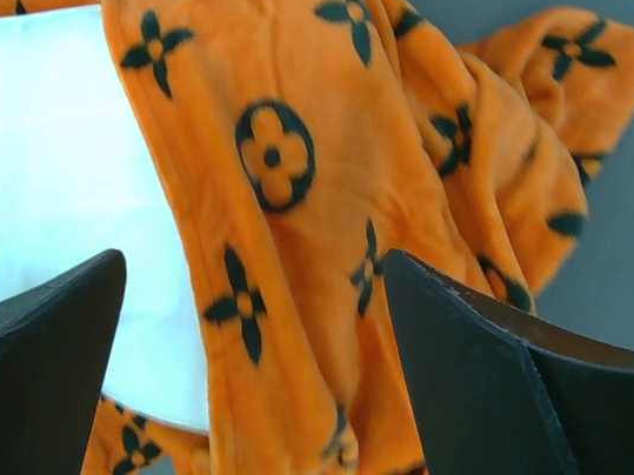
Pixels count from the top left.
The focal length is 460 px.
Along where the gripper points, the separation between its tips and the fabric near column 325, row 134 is 4.5 in.
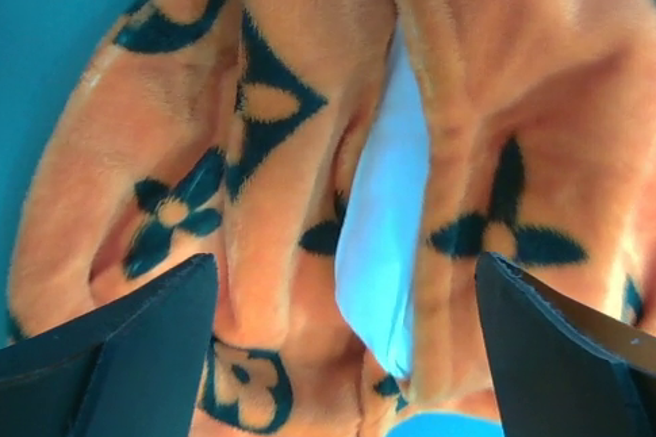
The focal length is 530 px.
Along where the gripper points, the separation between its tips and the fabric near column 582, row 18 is 1.2 in.
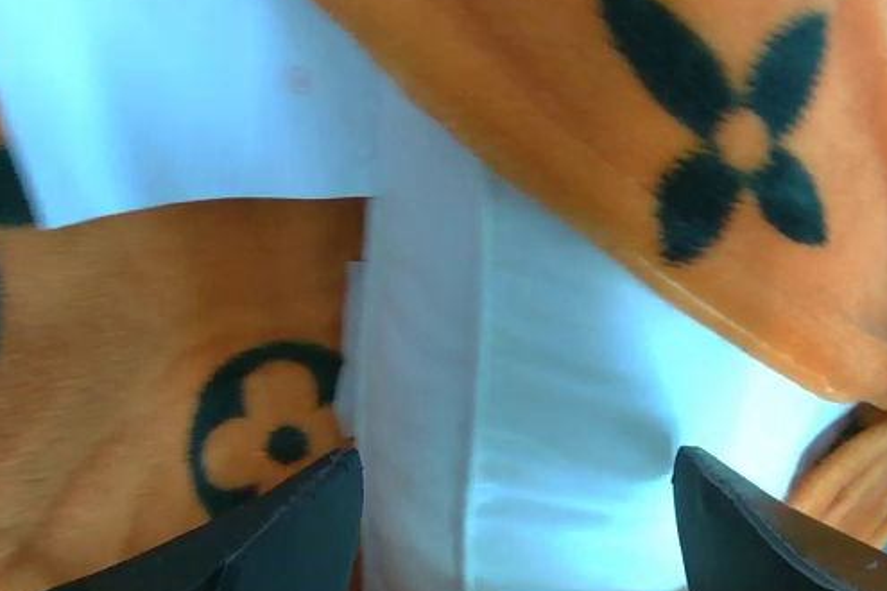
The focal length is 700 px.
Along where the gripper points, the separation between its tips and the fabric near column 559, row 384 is 0.2 in.
